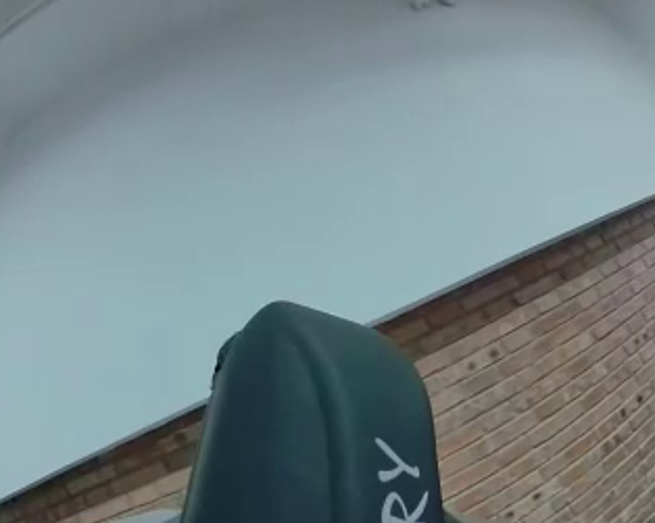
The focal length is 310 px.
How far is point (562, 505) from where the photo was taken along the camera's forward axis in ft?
2.151

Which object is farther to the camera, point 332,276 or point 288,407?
point 332,276

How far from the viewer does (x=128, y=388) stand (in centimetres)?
70.8

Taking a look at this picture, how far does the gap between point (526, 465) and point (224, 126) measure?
4.834ft

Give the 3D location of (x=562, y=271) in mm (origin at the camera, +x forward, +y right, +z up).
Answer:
(1004, 825, 11)

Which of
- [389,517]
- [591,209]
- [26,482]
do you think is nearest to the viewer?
[389,517]

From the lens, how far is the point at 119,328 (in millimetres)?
783

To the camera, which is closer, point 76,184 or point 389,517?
point 389,517

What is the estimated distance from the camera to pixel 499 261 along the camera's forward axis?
863mm

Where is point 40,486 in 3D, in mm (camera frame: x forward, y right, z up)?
(671, -1043, -712)

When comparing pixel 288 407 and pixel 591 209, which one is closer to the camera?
pixel 288 407

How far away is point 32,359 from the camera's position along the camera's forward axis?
0.746 metres

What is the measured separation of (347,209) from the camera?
3.049 feet

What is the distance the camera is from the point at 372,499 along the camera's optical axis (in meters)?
0.057

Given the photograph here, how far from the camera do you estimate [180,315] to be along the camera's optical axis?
31.31 inches

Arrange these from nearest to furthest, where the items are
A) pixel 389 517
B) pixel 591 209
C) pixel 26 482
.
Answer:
pixel 389 517 → pixel 26 482 → pixel 591 209

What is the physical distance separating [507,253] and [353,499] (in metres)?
0.971

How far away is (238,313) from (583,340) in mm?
1109

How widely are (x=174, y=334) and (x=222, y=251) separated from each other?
266mm

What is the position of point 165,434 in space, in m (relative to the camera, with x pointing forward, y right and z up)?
(0.776, -0.494, -0.494)

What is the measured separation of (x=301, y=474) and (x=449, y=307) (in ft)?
3.170

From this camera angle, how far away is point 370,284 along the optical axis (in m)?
0.828

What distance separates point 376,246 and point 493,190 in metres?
0.440
